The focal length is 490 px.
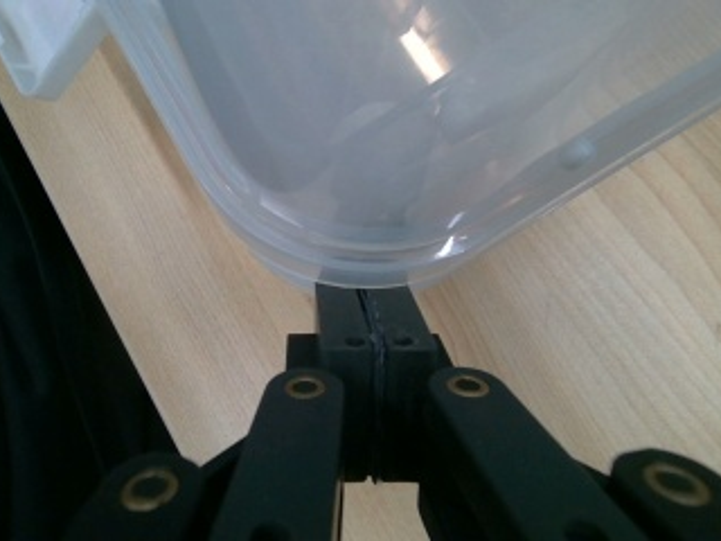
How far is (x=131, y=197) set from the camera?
0.22 metres

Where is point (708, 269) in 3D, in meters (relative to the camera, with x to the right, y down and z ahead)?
(0.144, 0.000, 0.216)

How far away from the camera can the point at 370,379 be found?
3.18 inches

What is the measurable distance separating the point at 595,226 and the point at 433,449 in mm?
177

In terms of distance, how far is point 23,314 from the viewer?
0.715ft

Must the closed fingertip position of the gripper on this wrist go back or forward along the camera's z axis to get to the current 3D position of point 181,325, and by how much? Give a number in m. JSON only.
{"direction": "forward", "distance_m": 0.100}

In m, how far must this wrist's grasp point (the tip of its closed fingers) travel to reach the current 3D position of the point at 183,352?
0.13

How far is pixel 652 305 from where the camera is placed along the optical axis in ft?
0.70

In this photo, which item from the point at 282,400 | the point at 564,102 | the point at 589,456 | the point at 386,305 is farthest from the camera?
the point at 564,102

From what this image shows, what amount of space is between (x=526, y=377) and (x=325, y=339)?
0.492 feet

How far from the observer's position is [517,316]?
8.37 inches

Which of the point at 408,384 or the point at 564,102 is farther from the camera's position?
the point at 564,102

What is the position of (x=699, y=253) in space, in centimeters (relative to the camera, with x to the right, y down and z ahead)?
(14.1, -0.7, 21.7)

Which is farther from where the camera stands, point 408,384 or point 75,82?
point 75,82

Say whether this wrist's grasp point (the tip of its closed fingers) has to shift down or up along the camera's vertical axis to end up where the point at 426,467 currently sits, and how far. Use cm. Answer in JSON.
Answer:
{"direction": "down", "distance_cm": 2.4}

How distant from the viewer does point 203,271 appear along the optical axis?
21.6cm

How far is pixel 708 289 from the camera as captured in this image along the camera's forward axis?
8.44 inches

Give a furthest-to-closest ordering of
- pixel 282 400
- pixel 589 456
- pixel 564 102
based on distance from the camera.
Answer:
pixel 564 102, pixel 589 456, pixel 282 400

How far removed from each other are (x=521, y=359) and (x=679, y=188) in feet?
0.33

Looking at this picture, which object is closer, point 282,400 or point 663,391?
point 282,400

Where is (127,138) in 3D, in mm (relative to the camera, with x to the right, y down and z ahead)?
(-112, -63, 226)

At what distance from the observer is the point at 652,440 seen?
205 mm

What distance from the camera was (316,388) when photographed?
0.07m

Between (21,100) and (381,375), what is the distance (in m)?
0.25

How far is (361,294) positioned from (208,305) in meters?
0.12

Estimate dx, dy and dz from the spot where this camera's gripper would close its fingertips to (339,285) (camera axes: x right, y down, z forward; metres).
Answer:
(-0.004, -0.003, 0.013)

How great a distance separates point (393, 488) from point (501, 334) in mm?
78
